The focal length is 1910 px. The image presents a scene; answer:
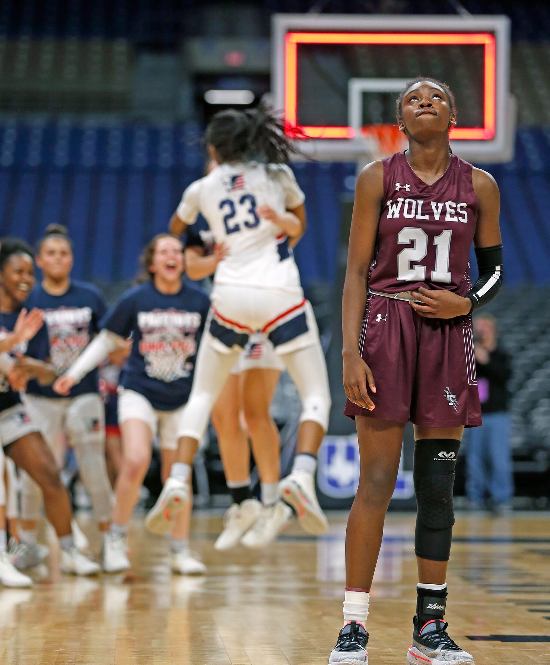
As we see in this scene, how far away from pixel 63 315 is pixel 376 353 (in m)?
5.96

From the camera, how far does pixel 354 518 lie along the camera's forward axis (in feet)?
19.3

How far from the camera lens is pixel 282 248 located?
380 inches

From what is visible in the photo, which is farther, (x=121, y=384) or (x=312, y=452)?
(x=121, y=384)

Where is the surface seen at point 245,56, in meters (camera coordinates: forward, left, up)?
(41.49, 0.65, 5.99)

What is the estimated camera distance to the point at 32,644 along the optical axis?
251 inches

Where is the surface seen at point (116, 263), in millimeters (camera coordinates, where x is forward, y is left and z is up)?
(32553, 2702, 1177)

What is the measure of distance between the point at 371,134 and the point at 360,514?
10838 millimetres

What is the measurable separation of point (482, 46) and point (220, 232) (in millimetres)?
7504

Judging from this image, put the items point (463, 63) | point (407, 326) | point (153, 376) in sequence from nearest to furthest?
point (407, 326)
point (153, 376)
point (463, 63)

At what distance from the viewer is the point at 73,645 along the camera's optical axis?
20.8ft

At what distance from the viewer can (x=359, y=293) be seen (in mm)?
6024

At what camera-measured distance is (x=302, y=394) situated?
946 cm

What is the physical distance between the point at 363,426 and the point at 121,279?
2566 cm

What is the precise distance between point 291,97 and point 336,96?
434mm

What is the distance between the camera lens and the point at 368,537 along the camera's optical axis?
5.83 m

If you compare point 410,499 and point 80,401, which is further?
point 410,499

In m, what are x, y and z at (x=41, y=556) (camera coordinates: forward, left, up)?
(11.08, 1.36, -1.30)

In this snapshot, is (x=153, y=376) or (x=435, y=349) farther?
(x=153, y=376)

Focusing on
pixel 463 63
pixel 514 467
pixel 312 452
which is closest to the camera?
pixel 312 452

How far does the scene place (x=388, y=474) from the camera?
591cm

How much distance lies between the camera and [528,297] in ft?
95.4

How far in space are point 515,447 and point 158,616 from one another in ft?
43.0
